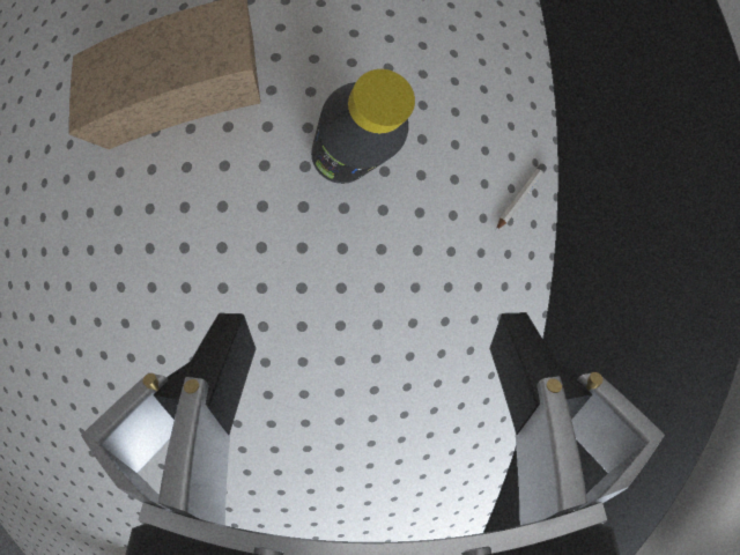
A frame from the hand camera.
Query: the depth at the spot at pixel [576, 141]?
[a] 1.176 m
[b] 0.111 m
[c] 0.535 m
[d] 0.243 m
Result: c
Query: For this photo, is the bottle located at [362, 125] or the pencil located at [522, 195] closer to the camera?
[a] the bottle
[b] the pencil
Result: a
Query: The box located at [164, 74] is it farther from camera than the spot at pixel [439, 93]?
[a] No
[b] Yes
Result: a
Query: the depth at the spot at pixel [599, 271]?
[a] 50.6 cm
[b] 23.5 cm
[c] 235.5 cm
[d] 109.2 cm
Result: a
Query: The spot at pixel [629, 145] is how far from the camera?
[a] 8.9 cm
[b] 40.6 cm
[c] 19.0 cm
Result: b
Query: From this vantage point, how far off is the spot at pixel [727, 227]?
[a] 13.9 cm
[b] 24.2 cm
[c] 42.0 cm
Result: b
